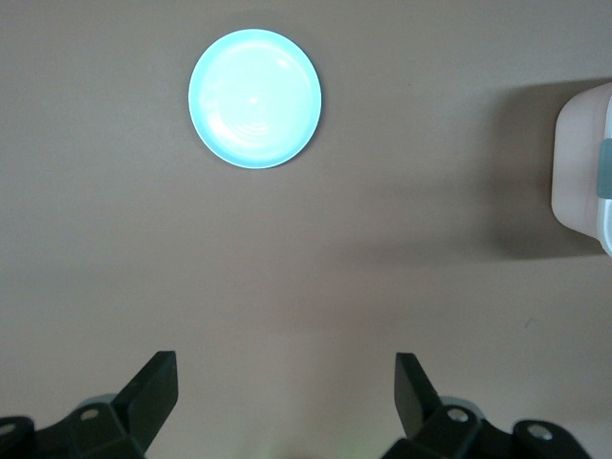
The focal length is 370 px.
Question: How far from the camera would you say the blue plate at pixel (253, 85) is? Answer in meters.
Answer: 0.52 m

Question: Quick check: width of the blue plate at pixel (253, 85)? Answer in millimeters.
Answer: 185 mm

